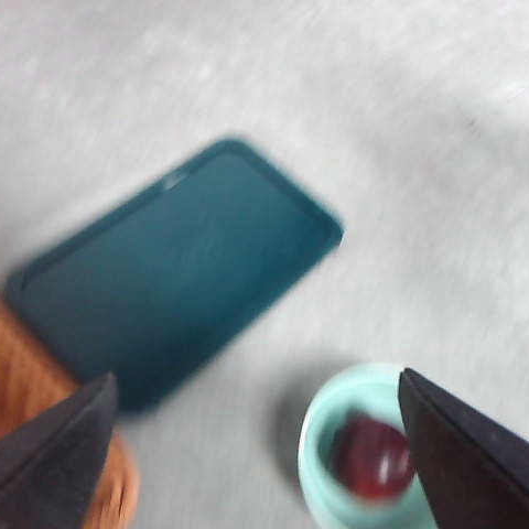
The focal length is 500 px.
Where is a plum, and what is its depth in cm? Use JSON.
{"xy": [375, 456], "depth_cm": 33.6}
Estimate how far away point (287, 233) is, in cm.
46.3
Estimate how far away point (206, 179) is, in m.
0.478
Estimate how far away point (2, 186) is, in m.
0.443
